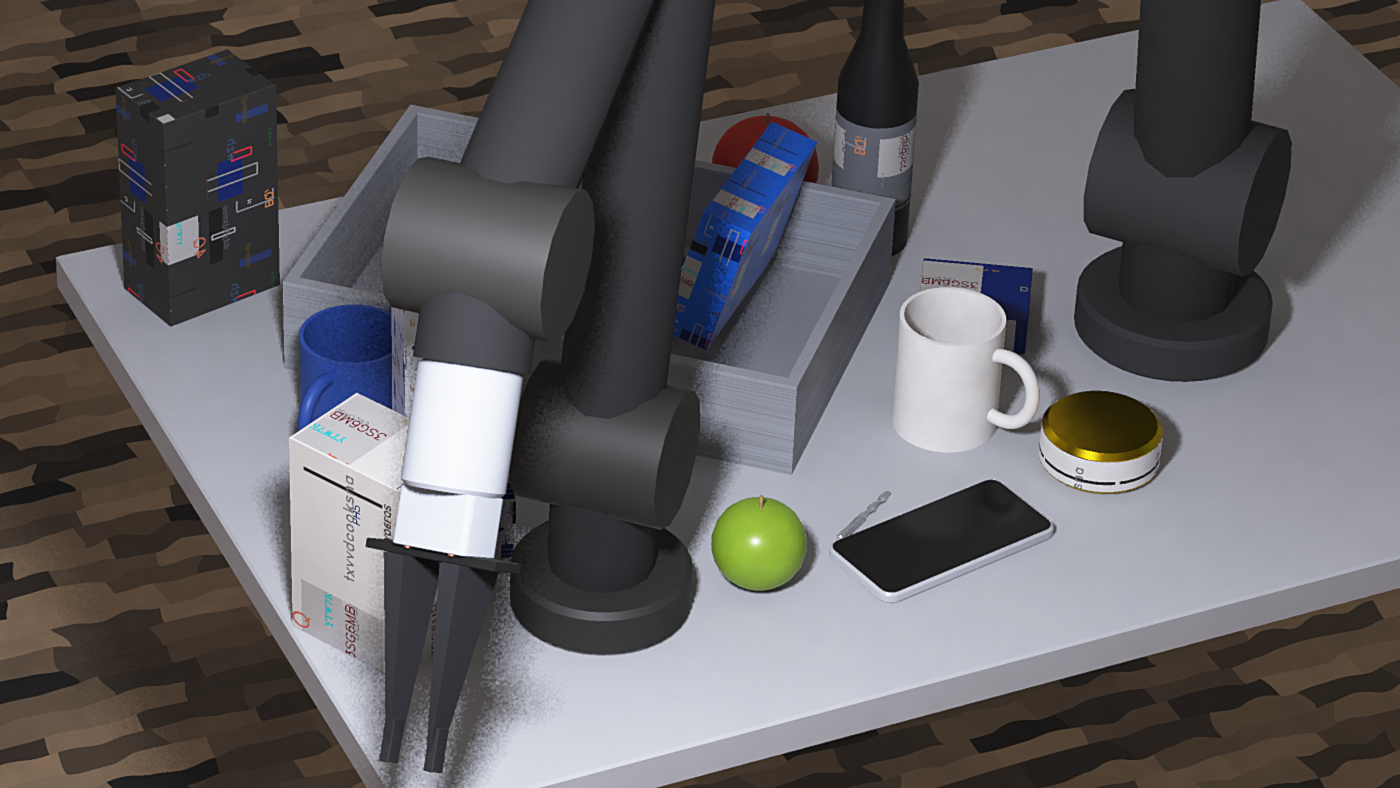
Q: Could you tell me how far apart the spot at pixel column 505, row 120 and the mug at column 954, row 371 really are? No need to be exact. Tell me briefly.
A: Around 57 centimetres, point to point.
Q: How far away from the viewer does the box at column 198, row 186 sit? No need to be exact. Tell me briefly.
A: The camera is 320 centimetres from the box at column 198, row 186.
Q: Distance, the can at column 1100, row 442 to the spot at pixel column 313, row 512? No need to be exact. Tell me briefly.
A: I get 57 centimetres.
